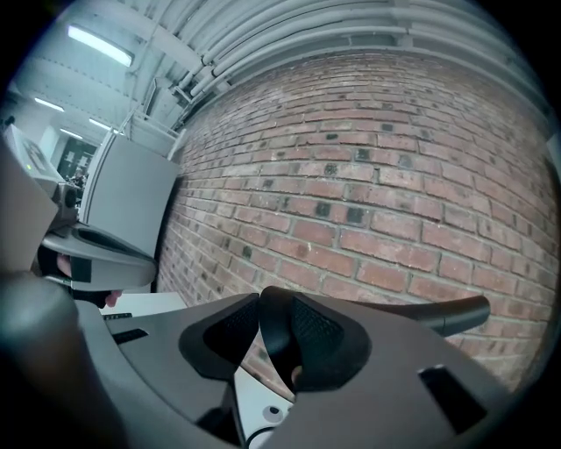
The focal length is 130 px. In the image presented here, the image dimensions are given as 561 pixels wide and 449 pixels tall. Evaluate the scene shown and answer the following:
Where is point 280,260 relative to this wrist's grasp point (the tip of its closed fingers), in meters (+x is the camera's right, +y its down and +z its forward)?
(0.005, 0.042, 0.246)

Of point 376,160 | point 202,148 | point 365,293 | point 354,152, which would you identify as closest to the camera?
point 365,293

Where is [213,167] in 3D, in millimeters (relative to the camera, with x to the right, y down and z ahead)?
(-357, -313, 622)

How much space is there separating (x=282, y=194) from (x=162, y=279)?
1026mm

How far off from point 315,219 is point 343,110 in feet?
1.32

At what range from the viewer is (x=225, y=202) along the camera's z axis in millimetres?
508

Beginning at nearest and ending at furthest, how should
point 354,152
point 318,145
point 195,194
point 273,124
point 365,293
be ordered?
point 365,293
point 354,152
point 318,145
point 273,124
point 195,194

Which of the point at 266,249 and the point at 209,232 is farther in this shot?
the point at 209,232

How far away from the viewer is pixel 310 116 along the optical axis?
0.40 m

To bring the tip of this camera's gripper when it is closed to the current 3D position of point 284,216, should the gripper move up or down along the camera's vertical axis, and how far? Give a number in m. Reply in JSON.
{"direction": "up", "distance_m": 0.081}

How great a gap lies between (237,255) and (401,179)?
0.52 m

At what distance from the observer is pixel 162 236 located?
0.82 m

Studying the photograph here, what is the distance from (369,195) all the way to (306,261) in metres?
0.23

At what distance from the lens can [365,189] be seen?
28.4cm

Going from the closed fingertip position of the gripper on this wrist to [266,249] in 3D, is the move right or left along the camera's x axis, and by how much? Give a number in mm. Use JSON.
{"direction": "left", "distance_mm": 36}

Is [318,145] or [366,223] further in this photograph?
[318,145]

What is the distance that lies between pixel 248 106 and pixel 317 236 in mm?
858

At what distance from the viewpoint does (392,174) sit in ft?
0.84

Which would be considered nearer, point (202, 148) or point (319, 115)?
point (319, 115)

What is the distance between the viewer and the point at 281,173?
40.7cm

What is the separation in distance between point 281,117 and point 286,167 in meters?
0.28

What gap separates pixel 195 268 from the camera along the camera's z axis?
20.89 inches

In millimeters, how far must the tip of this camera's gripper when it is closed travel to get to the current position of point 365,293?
255

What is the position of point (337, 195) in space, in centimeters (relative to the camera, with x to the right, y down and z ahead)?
(14.4, -7.8, 31.5)

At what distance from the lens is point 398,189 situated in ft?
0.81

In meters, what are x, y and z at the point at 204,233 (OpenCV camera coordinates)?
(-0.337, 0.034, 0.538)

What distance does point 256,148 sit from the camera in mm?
490
